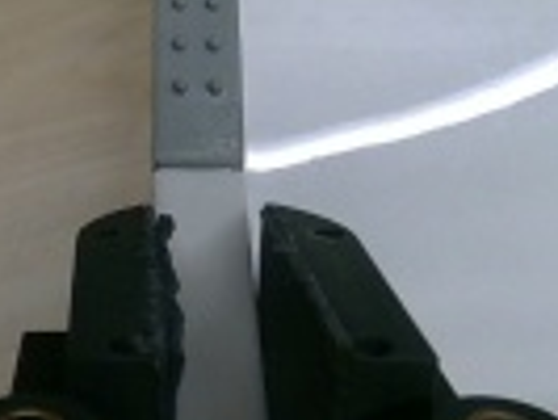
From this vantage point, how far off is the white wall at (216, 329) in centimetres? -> 10.2 cm
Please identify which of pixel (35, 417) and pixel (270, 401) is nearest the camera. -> Pixel (35, 417)
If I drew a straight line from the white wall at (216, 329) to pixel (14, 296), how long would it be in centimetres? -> 8.6 cm
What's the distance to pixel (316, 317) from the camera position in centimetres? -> 8.4 cm
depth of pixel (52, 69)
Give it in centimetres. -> 19.9 cm
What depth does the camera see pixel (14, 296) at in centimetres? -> 17.5 cm
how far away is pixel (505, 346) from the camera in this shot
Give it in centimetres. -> 18.7 cm
